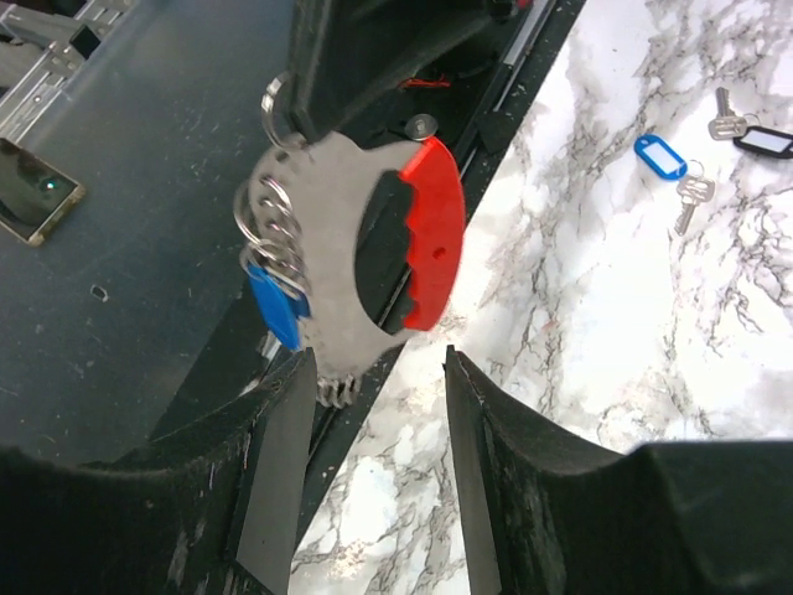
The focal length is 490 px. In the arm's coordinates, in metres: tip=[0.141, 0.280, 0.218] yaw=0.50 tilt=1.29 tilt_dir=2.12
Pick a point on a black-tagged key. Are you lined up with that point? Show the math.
Black-tagged key: pixel (763, 141)
Where the gripper would land if lowered vertically: (447, 446)
Offset right in the picture ~ 0.252 m
Offset up in the picture ~ 0.209 m
Picture right, in the arm's axes = (cos(yaw), sin(yaw)) = (cos(0.50), sin(0.50)) = (0.878, 0.479)
Picture up, in the arm's axes = (-sin(yaw), cos(yaw)) = (-0.479, 0.878)
Move = offset right * picture right + offset up * picture up = 0.252 * (0.878, 0.479) + 0.209 * (-0.479, 0.878) = (0.121, 0.304) m
Goal = tip + move = (0.141, 0.280) + (0.121, 0.304) = (0.262, 0.584) m
Distance to move = sqrt(0.121**2 + 0.304**2) = 0.327 m
Lined up (within 0.02 m)? 0.327 >= 0.02, so no
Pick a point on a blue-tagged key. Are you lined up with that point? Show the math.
Blue-tagged key: pixel (651, 148)
Where the gripper would land if lowered vertically: (447, 446)
Offset right in the picture ~ 0.177 m
Offset up in the picture ~ 0.222 m
Picture right, in the arm's axes = (cos(yaw), sin(yaw)) = (cos(0.50), sin(0.50)) = (0.878, 0.479)
Picture up, in the arm's axes = (-sin(yaw), cos(yaw)) = (-0.479, 0.878)
Move = offset right * picture right + offset up * picture up = 0.177 * (0.878, 0.479) + 0.222 * (-0.479, 0.878) = (0.049, 0.280) m
Goal = tip + move = (0.141, 0.280) + (0.049, 0.280) = (0.190, 0.560) m
Distance to move = sqrt(0.049**2 + 0.280**2) = 0.284 m
Lined up (within 0.02 m)? 0.284 >= 0.02, so no
